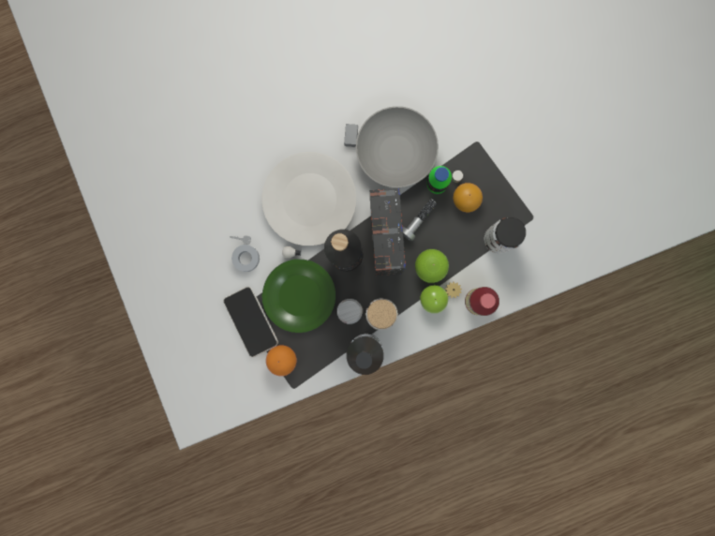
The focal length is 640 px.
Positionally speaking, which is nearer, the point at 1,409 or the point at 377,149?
the point at 377,149

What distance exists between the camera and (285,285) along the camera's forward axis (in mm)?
1480

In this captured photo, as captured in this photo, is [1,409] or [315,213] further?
[1,409]

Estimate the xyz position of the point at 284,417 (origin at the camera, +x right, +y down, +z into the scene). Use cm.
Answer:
(-24.5, 50.1, 214.2)

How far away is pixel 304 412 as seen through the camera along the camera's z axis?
214.1cm

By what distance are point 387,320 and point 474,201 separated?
341 mm

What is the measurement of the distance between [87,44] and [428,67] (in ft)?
2.689

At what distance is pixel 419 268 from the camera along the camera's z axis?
1421mm

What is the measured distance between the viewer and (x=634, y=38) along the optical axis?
1498 mm

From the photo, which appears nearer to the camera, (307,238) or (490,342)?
(307,238)

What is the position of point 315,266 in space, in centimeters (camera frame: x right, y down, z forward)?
(-9.7, -0.3, 147.0)

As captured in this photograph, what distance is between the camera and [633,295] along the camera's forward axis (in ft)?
7.007

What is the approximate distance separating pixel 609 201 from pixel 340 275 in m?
0.644

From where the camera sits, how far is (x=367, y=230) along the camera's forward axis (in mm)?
1487

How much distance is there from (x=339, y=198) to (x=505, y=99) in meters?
0.453

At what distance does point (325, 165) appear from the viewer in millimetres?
1486

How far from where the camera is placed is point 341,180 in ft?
4.865
